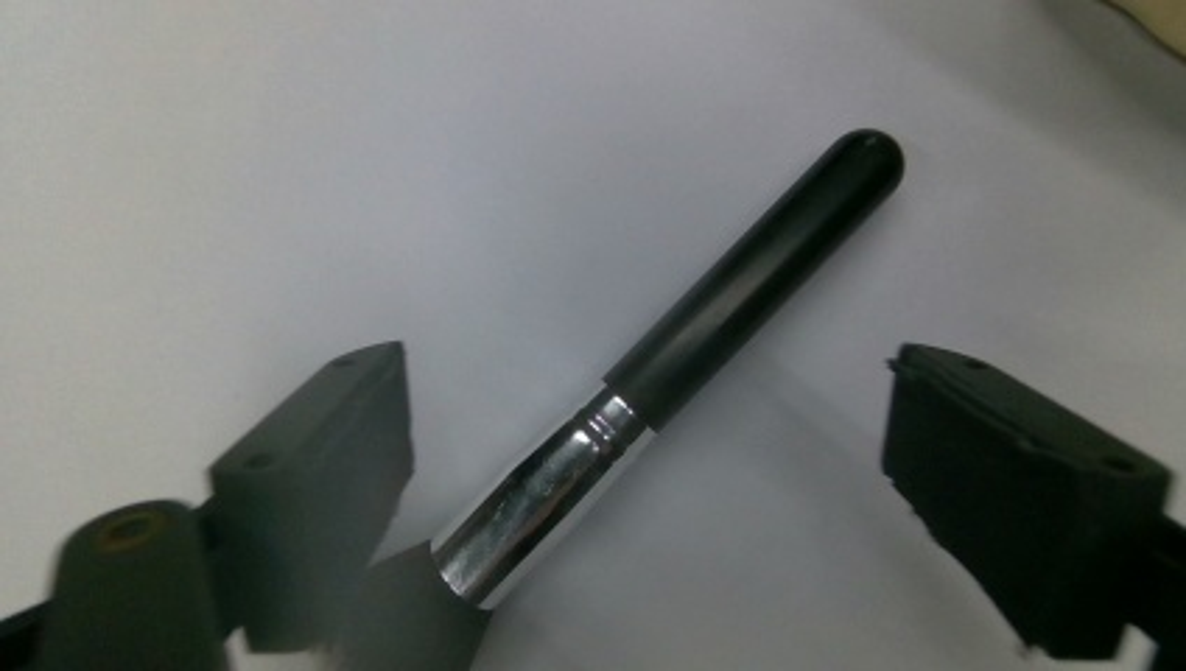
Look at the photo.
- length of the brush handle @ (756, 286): 3.0 in
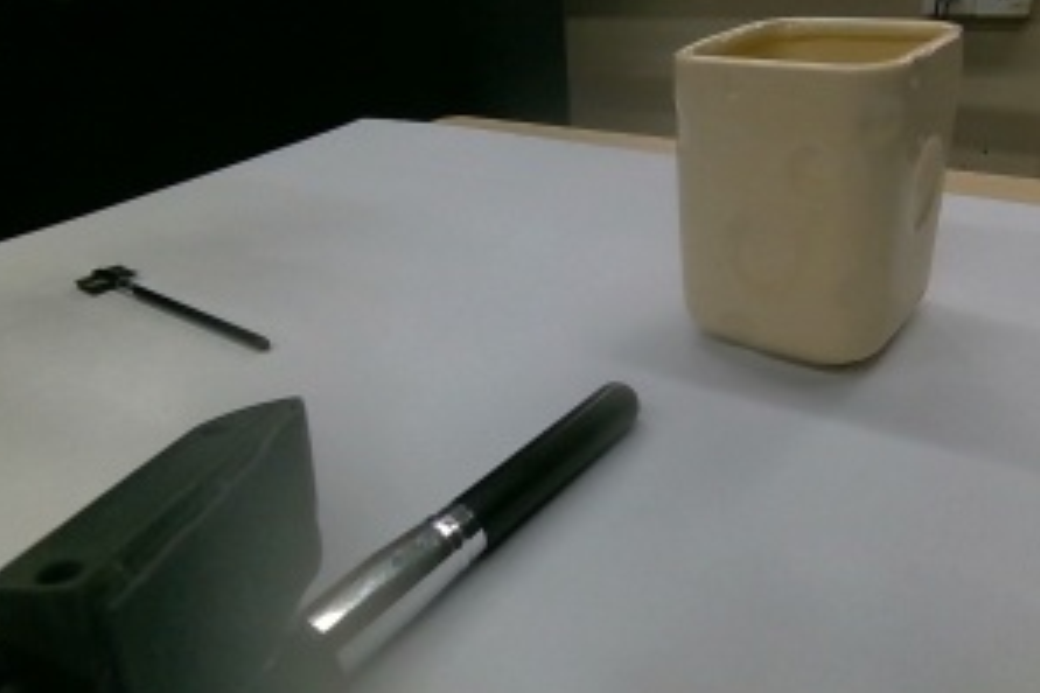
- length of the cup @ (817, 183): 5.3 in
